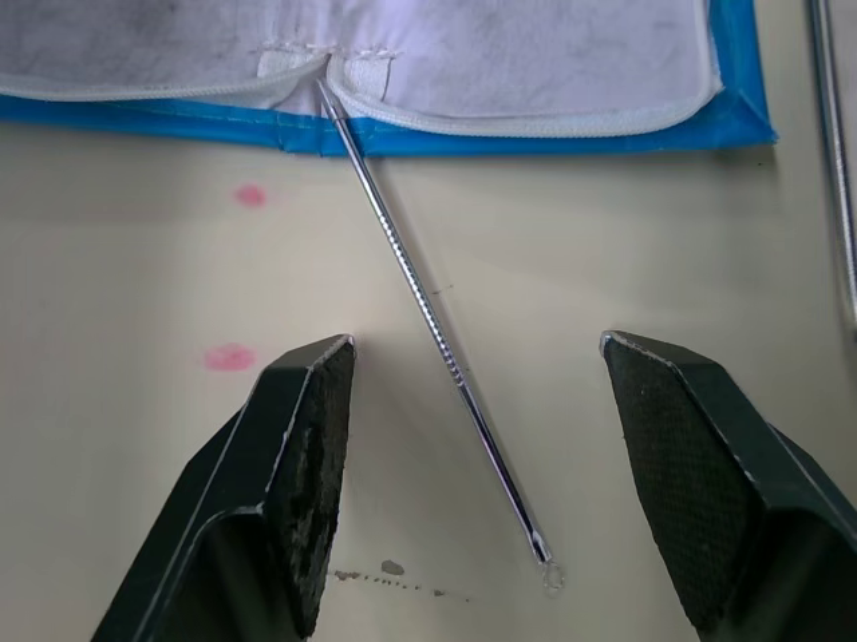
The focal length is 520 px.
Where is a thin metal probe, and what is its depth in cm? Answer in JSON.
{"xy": [555, 581], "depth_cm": 9.8}
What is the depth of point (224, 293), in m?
0.108
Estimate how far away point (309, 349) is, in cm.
9.9
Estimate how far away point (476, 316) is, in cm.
10.8
